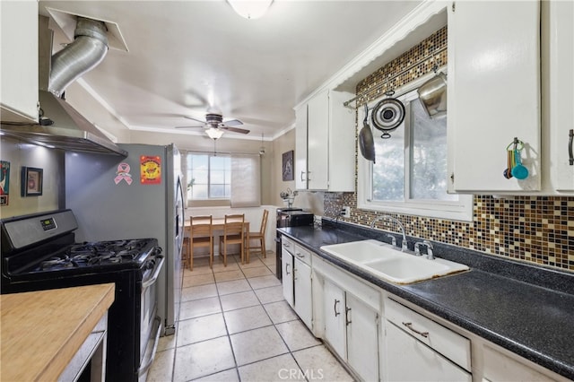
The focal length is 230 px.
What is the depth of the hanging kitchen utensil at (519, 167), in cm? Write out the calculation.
Endpoints: (514, 149), (526, 178)
True size: about 11.9 cm
Size in the image = sqrt((526 - 514)^2 + (178 - 149)^2) = 31 px
Distance from the camera = focal length * true size / size in the image = 230 * 11.9 / 31 = 88.3 cm
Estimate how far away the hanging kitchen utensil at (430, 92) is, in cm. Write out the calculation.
Endpoints: (436, 72), (436, 117)
True size: about 27.6 cm
Size in the image = 117 - 72 = 45 px
Distance from the camera = focal length * true size / size in the image = 230 * 27.6 / 45 = 141.1 cm
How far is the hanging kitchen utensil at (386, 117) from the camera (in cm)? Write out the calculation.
Endpoints: (400, 100), (375, 128)
True size: about 30.1 cm
Size in the image = sqrt((400 - 375)^2 + (128 - 100)^2) = 38 px
Distance from the camera = focal length * true size / size in the image = 230 * 30.1 / 38 = 182.2 cm
